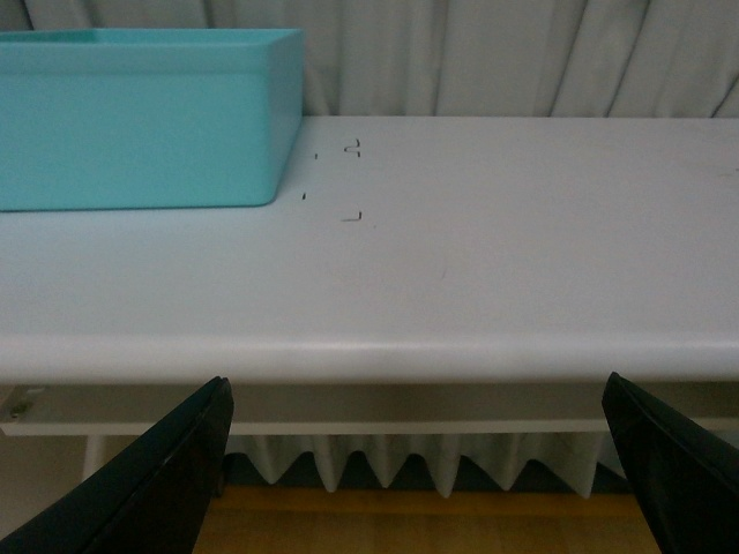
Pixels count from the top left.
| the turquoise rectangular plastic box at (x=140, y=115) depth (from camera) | 31.3 centimetres |
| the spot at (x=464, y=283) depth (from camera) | 27.7 centimetres |
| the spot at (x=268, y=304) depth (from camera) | 25.5 centimetres |
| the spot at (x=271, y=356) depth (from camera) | 22.6 centimetres |
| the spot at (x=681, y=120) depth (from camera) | 59.9 centimetres |
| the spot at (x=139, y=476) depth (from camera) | 7.0 centimetres |
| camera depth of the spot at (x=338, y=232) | 33.1 centimetres |
